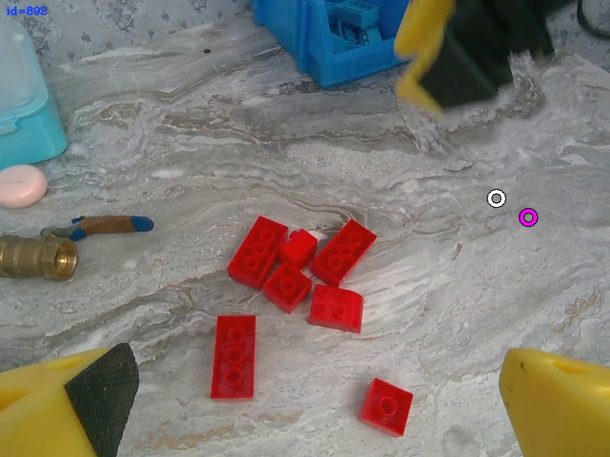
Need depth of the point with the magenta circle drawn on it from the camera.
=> 0.420 meters.
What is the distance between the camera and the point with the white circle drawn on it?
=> 0.431 meters.
